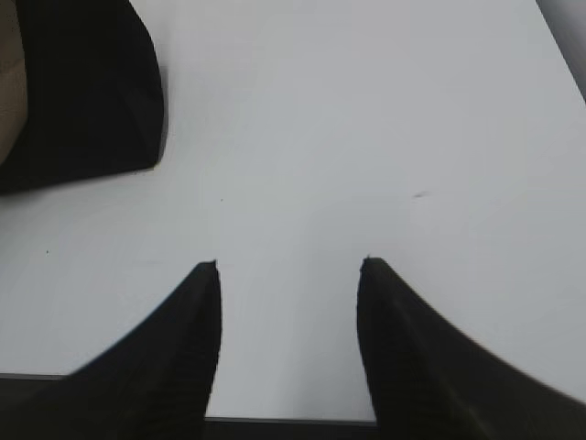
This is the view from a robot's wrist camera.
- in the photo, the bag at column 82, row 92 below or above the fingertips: above
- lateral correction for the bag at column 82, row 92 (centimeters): left 16.4
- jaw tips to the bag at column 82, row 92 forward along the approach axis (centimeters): 27.8
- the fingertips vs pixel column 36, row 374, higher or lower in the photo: higher
